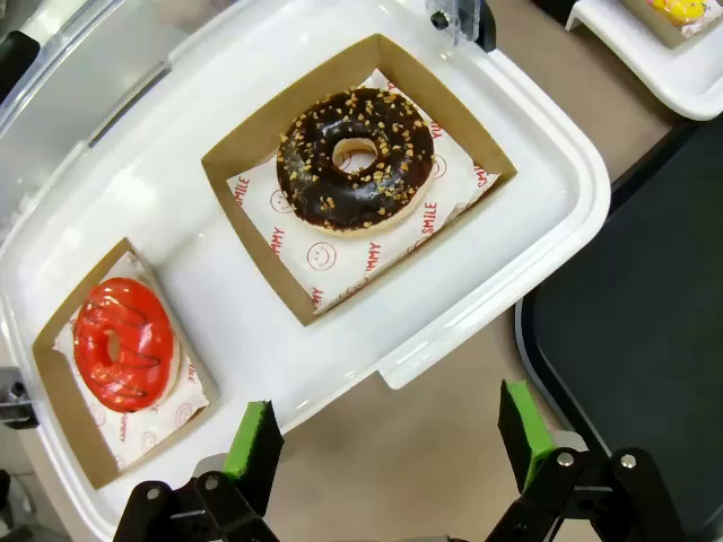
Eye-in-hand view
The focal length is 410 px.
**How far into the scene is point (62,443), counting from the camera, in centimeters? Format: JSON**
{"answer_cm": 25.1}

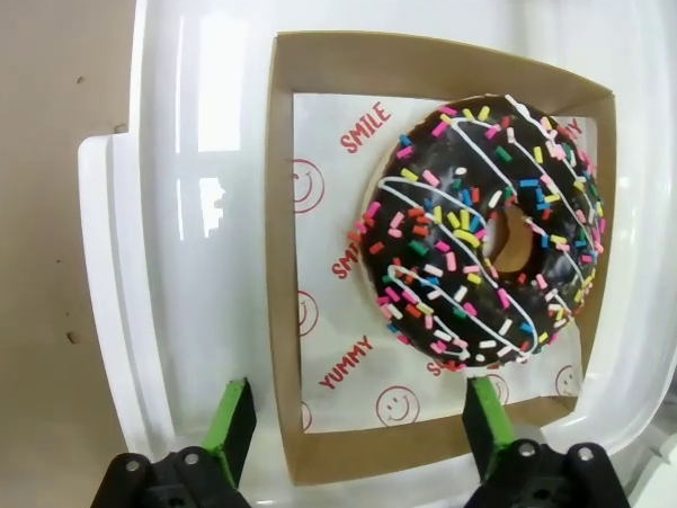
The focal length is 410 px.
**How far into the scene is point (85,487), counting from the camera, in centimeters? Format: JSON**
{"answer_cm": 14.7}

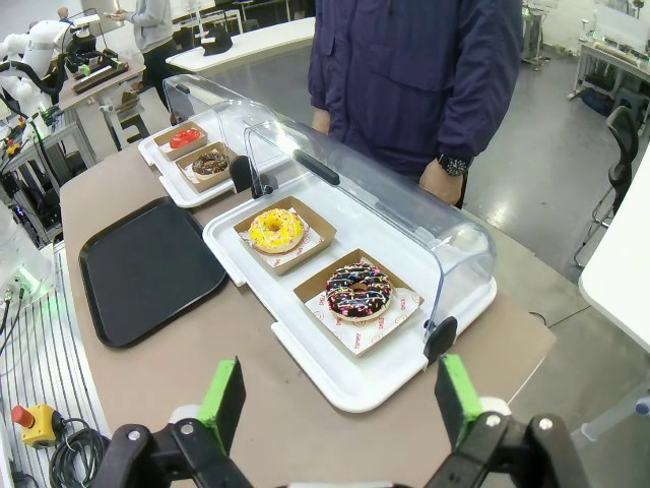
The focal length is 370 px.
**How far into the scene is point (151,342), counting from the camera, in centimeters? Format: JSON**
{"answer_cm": 52.4}

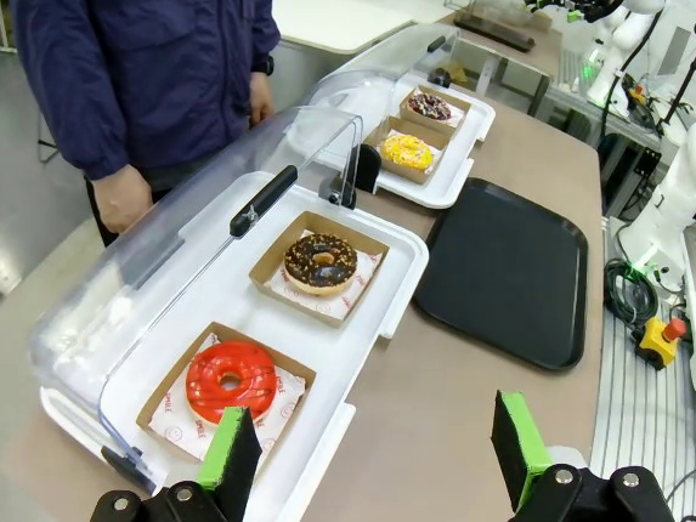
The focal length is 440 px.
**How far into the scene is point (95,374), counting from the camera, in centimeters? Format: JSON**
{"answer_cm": 27.0}

